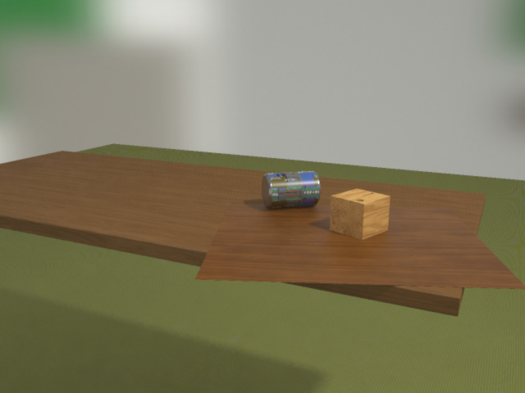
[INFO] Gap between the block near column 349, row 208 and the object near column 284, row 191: 100 millimeters
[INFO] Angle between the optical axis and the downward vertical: 75 deg
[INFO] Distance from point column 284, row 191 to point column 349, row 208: 182 millimeters
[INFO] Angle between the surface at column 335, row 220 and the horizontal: 90 deg
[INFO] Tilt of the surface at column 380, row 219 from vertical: 0 deg
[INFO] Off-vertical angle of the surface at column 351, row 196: 88 deg
